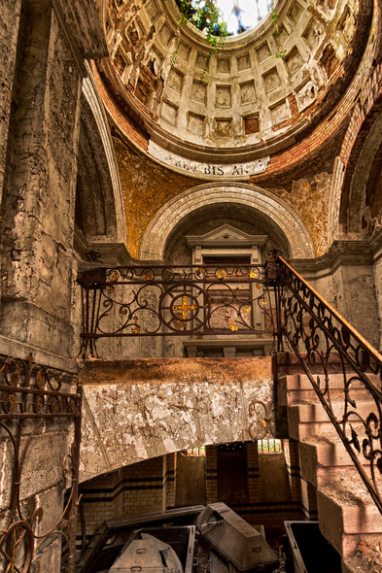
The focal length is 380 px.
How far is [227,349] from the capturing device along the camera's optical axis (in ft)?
32.1

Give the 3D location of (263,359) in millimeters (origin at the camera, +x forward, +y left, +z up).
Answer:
(3813, -771, -808)

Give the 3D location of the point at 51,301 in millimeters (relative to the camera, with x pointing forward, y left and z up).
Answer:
(3074, 1067, -179)

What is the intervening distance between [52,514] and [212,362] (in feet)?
6.55

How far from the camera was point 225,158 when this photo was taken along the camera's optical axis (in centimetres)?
1137

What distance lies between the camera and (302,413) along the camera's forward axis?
274 cm

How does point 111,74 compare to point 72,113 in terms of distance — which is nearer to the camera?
point 72,113

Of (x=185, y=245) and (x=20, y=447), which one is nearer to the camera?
(x=20, y=447)

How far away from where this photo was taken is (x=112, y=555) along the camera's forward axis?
5566 millimetres

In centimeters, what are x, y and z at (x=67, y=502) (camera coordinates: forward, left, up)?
(281, 101, -177)

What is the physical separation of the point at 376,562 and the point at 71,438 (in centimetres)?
251

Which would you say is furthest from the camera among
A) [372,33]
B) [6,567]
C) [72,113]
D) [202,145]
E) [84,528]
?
[202,145]

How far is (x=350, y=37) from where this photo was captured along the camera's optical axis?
32.0ft

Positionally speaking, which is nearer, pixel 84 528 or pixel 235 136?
pixel 84 528

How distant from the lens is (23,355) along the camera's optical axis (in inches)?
96.6

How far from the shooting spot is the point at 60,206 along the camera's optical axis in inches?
137

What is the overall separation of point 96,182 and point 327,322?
7.82 metres

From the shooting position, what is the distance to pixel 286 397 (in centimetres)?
321

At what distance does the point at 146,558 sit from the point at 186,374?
2695mm

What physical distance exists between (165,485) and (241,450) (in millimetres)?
3780

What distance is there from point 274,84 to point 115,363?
10.8 m

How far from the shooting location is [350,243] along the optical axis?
9.00 m

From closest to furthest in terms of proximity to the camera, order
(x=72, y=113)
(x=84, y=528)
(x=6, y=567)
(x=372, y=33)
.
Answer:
(x=6, y=567) → (x=72, y=113) → (x=84, y=528) → (x=372, y=33)
